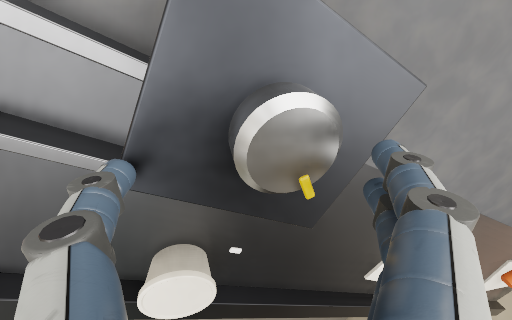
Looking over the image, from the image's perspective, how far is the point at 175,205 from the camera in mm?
305

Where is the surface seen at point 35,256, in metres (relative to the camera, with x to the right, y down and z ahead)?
(-0.062, 0.027, 0.064)

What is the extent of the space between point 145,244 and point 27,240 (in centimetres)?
29.3

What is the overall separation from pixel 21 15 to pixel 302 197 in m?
0.229

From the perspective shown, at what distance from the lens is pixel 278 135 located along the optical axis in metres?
0.114

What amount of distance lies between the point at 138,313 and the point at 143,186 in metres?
0.328

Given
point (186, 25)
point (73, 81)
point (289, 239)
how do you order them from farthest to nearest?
point (289, 239) → point (73, 81) → point (186, 25)

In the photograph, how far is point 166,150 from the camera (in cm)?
13.2

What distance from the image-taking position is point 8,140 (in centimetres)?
18.6

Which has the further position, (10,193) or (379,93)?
(10,193)

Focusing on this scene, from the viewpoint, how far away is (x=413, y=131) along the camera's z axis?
12.90 inches

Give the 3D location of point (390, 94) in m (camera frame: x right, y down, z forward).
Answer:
(0.087, -0.043, 0.148)

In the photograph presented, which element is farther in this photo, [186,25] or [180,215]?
[180,215]

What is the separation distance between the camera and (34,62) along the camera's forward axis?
191mm

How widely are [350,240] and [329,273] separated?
0.107 m

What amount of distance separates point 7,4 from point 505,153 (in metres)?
0.668

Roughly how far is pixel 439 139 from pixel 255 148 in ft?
1.207

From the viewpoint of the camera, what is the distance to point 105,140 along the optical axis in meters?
0.238

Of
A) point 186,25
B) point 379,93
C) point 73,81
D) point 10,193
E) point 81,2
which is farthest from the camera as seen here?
point 10,193

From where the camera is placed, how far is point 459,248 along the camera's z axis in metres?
0.052

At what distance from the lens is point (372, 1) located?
22.3 centimetres

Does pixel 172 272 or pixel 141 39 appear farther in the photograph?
pixel 172 272

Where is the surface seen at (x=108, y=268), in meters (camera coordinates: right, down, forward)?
(-0.042, 0.031, 0.065)
